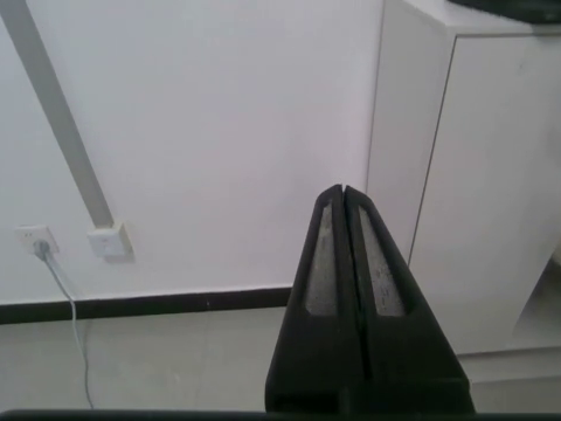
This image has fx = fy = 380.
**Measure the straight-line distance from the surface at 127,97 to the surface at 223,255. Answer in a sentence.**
Taking depth into account, the surface at 127,97 and the surface at 223,255 are 392 mm apart.

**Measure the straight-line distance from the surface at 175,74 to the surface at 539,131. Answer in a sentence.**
Taking depth into account, the surface at 175,74 and the surface at 539,131 are 556 mm apart.

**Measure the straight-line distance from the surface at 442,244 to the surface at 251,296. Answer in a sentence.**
Taking depth into account, the surface at 442,244 and the surface at 251,296 are 552 mm apart.

